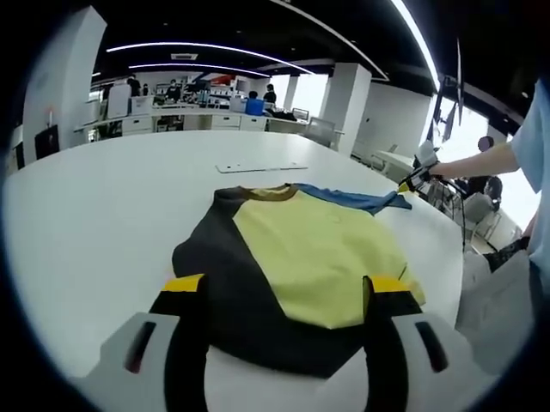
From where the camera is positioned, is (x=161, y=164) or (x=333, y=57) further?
(x=333, y=57)

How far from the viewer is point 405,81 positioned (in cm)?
298.9

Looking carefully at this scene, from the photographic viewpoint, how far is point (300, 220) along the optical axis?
12.39 inches

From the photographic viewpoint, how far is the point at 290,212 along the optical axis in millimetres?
330

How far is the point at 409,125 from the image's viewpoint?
3.441 metres

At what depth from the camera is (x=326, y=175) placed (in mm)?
564

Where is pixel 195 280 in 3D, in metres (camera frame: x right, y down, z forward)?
(-0.054, 0.048, 0.094)

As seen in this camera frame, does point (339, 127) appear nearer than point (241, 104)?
No

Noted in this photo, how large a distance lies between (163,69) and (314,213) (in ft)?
22.872

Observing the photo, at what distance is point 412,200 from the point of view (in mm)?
573

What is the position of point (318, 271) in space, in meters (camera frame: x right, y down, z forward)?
(0.043, 0.086, 0.209)

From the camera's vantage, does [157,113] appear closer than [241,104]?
Yes

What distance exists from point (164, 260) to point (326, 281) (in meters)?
0.201

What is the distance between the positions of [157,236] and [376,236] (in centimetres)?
34.8

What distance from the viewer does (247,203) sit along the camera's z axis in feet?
1.052

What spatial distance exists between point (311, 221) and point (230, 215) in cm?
14.0

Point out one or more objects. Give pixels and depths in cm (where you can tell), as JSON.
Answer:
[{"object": "white table", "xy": [94, 223]}, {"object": "garment", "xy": [301, 257], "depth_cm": 23.0}, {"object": "thin flat white sheet", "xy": [262, 168], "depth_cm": 50.0}]

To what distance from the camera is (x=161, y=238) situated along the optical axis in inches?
8.36
